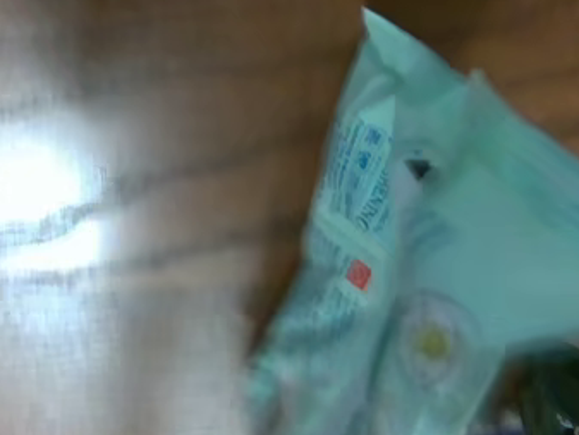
Q: The surface at (258, 24) — depth? A rough figure will do.
A: Its depth is about 0.12 m.
Q: Guess how far the surface at (200, 348) is from the lens. A rough figure will do.
A: The camera is 0.17 m from the surface at (200, 348).
Q: What's the depth of the surface at (74, 320) in this frame? A rough figure will do.
A: The depth is 0.16 m.
Q: distance camera the surface at (45, 11)
A rough figure will do.
A: It's 0.11 m away.
